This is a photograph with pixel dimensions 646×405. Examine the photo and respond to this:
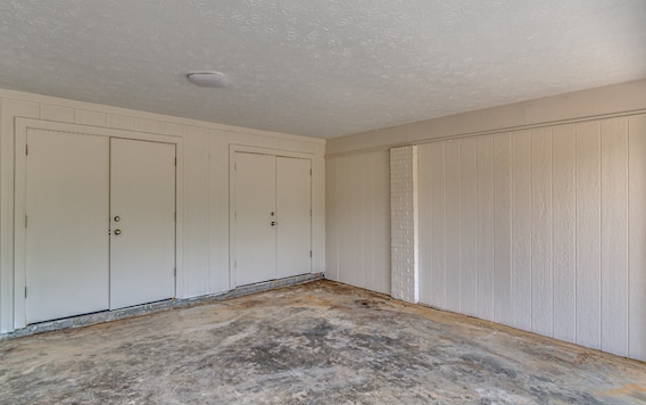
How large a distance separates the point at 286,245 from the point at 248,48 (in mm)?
3818

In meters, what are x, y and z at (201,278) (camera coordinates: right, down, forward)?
(-1.73, 1.08, 4.73)

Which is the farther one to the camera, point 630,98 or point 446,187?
point 446,187

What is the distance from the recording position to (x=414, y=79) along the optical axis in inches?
124

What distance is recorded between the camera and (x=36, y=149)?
3.51 meters

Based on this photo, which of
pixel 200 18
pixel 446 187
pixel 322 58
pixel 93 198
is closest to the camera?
pixel 200 18

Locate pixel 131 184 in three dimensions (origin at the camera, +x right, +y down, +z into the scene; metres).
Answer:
(-2.39, -0.22, 4.13)

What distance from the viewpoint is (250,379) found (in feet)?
8.55

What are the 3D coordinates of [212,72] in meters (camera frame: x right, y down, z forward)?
(-0.95, -1.11, 2.89)

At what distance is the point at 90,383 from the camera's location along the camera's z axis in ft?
8.14

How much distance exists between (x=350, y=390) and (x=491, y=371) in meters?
1.23

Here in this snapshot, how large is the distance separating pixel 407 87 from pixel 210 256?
3.44m

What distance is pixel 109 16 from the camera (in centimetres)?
200

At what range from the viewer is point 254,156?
5340 millimetres

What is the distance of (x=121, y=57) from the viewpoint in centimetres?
257

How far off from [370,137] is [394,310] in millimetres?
2648

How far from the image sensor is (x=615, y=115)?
3.26 metres

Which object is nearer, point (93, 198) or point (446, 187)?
point (93, 198)

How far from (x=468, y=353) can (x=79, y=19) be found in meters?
3.93

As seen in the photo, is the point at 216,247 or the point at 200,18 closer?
the point at 200,18

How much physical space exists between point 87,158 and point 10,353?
2067 millimetres

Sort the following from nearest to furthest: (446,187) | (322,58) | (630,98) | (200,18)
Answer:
(200,18) → (322,58) → (630,98) → (446,187)

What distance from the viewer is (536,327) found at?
12.2 ft
